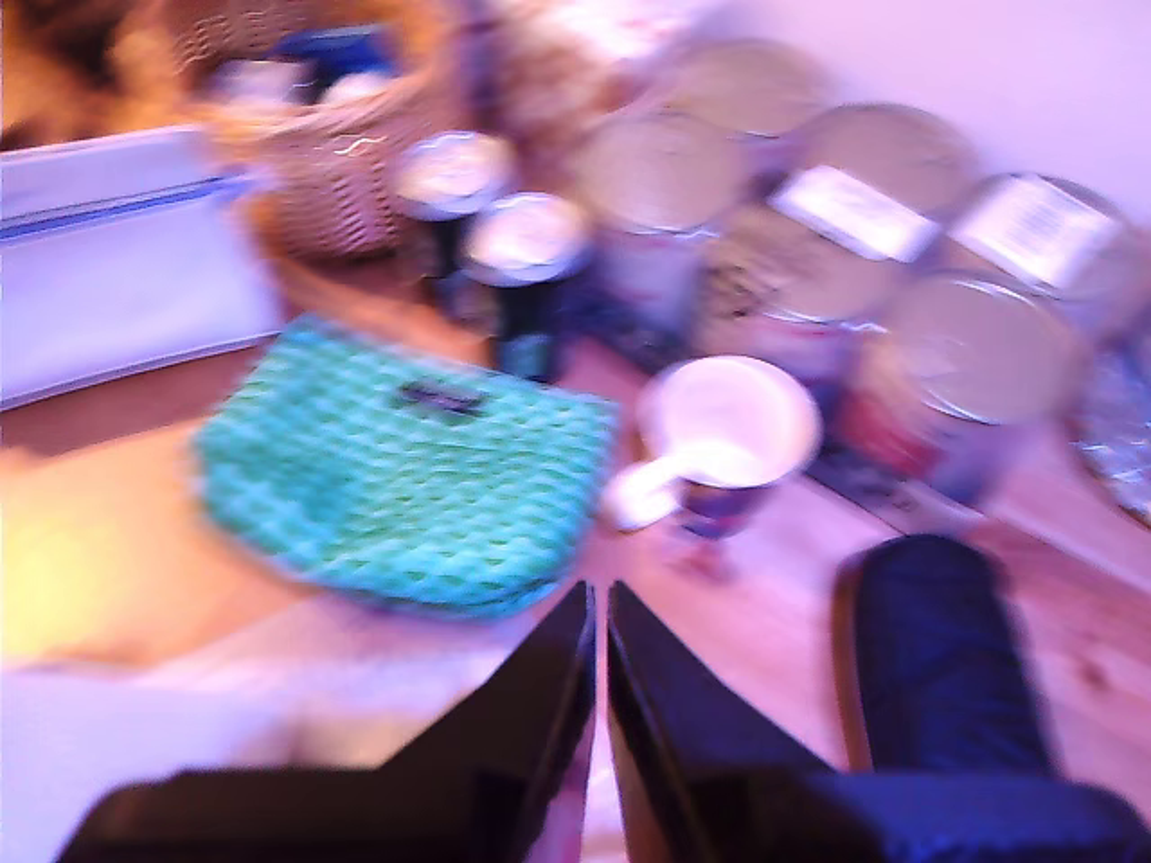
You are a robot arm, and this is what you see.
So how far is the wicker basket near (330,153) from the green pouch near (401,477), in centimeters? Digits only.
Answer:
20.0
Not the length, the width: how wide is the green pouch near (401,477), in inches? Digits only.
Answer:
8.7
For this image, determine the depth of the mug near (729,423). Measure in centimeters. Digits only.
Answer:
43.2
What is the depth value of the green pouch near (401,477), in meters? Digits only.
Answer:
0.466
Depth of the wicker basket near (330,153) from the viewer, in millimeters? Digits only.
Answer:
490
